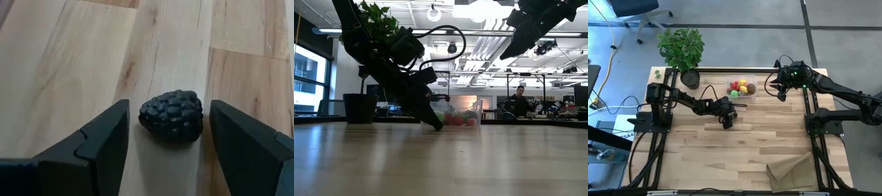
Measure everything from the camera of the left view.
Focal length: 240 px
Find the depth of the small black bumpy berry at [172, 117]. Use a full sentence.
The small black bumpy berry at [172, 117] is at a depth of 100 mm.
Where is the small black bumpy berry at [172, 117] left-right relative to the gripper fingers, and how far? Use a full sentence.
Seen from the wrist camera, the small black bumpy berry at [172, 117] is offset from the fingertips by 2 mm left.
